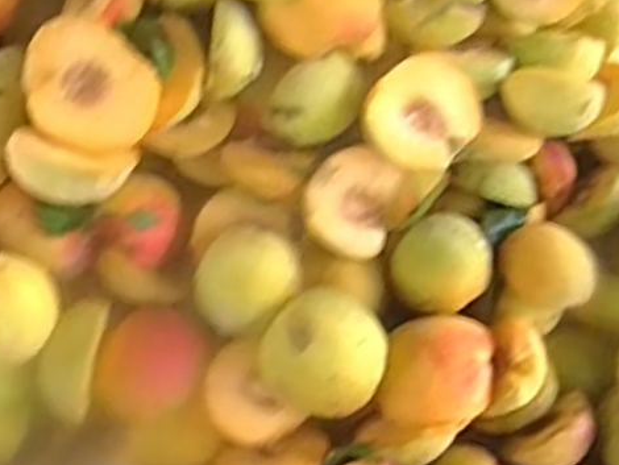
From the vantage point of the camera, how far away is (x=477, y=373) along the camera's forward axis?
17.82 inches

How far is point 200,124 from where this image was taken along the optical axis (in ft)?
1.631

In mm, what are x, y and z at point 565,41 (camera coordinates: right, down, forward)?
(157, -117, 488)

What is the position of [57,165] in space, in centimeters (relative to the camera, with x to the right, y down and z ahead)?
(-13.5, -3.7, 45.0)

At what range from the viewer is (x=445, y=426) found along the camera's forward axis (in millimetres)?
456

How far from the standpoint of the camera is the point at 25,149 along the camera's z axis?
0.459 meters

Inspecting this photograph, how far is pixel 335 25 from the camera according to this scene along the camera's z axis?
0.461 m

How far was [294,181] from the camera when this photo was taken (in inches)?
18.97

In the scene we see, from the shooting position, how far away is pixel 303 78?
1.524ft

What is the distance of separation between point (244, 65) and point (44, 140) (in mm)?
117

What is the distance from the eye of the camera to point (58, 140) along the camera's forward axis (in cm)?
46.1

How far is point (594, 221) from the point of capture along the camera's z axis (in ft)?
1.716

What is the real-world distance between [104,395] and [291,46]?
0.232m

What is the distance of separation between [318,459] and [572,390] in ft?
0.528

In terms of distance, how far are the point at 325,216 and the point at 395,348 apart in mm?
86

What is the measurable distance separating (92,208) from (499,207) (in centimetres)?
25.1

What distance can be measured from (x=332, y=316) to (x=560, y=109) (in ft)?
0.590

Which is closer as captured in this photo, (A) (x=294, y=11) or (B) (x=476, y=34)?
(A) (x=294, y=11)

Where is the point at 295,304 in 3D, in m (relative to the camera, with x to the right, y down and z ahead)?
(-0.007, 0.040, 0.462)
